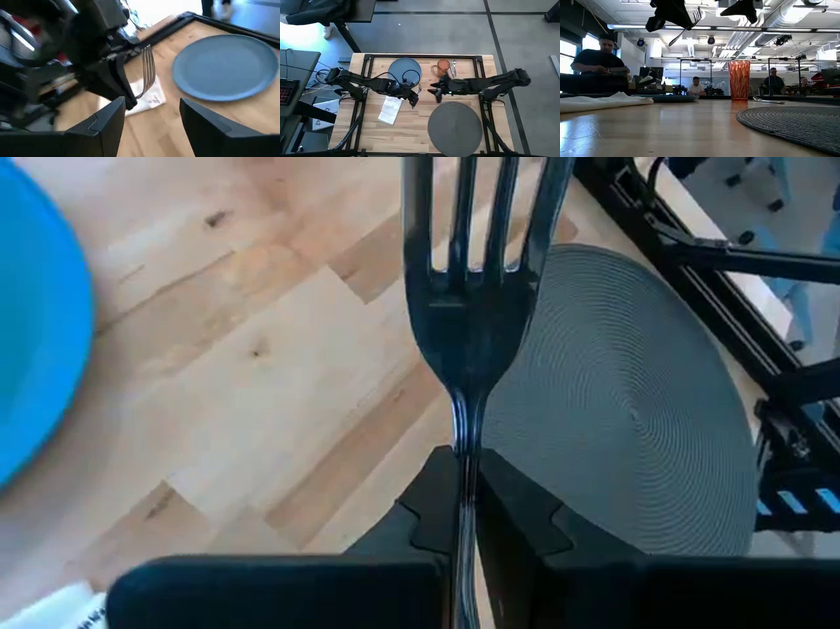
> Estimate the straight-line distance from the gripper tips to the silver fork at (465,288). Measure in meters. Tell me briefly.
The silver fork at (465,288) is 0.045 m away.
